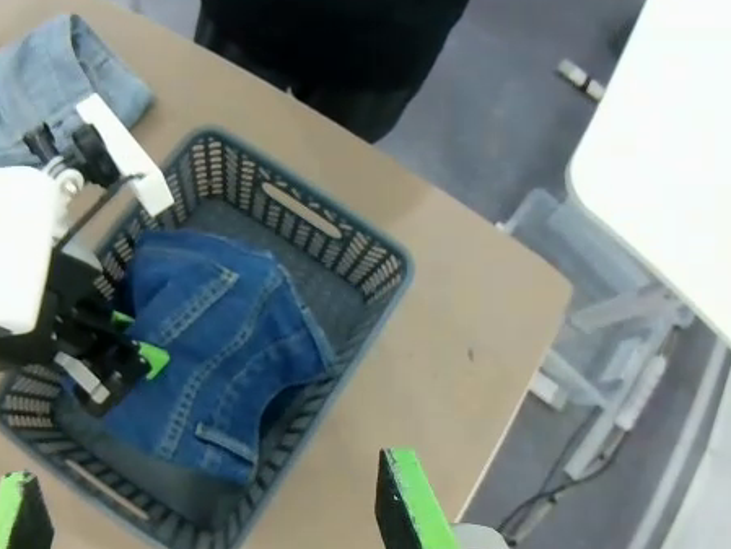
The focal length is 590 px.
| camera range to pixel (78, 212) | 55.2 cm |
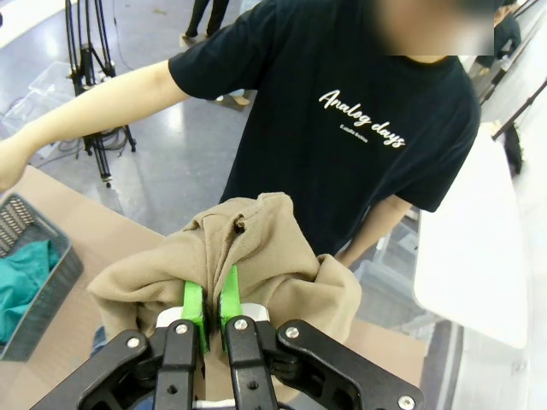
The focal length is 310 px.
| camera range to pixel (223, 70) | 44.5 cm |
